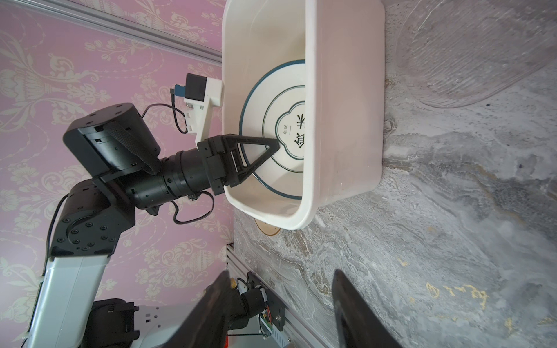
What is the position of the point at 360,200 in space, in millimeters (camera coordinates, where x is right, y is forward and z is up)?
(138, 335, -50)

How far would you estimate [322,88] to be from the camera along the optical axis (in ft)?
0.610

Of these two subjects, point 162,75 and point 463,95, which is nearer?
point 463,95

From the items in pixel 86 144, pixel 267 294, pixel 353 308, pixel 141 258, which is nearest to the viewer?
pixel 353 308

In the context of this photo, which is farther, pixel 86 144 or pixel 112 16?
pixel 112 16

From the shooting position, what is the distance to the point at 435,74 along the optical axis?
0.248m

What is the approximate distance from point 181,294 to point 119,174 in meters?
0.719

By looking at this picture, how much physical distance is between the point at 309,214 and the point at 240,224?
1.935 ft

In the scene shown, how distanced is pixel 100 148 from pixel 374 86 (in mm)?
340

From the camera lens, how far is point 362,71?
24.5 centimetres

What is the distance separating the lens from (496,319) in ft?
0.687

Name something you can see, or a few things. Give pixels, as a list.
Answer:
- clear glass plate (470,54)

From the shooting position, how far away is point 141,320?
369mm

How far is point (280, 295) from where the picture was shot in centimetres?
53.0

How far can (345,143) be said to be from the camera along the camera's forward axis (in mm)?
230

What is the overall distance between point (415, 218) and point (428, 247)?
3.6cm

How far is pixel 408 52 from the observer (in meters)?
0.272

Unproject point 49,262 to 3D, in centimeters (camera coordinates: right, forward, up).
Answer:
(-26.4, 22.4, -9.9)
